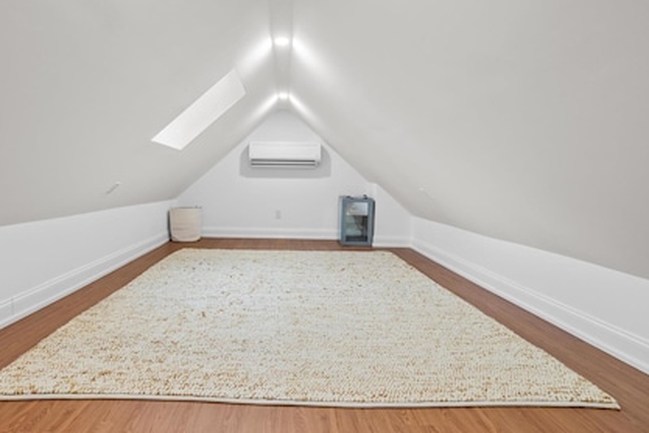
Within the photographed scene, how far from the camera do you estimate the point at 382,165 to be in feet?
13.5

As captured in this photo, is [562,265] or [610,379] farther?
[562,265]

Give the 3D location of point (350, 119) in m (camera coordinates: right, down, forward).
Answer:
(0.22, -0.97, 3.35)

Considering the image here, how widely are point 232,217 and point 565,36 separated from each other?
501 centimetres

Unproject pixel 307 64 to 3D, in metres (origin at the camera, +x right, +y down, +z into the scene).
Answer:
(-0.19, -1.41, 3.06)

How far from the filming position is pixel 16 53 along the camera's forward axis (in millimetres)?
1010

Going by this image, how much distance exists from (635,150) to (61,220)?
11.6 feet

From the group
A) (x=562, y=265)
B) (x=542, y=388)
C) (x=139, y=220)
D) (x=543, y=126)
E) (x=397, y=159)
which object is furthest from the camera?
(x=139, y=220)

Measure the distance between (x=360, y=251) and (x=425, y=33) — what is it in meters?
3.66

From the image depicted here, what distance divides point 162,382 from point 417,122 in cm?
212

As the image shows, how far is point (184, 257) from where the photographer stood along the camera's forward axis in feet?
13.3

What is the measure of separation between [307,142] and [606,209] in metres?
4.24

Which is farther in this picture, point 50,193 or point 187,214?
point 187,214

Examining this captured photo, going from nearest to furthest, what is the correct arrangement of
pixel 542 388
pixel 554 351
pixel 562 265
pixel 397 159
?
pixel 542 388 → pixel 554 351 → pixel 562 265 → pixel 397 159

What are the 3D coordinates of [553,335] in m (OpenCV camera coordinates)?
(1.45, 0.75, 2.53)

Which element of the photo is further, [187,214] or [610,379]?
[187,214]

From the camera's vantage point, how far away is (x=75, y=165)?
79.2 inches

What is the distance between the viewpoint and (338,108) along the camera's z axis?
11.0 ft

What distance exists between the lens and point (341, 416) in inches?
60.8

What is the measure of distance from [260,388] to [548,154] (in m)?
1.69

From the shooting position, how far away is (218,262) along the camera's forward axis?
3.94 metres

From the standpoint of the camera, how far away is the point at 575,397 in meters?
1.80

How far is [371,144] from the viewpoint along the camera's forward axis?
3587mm
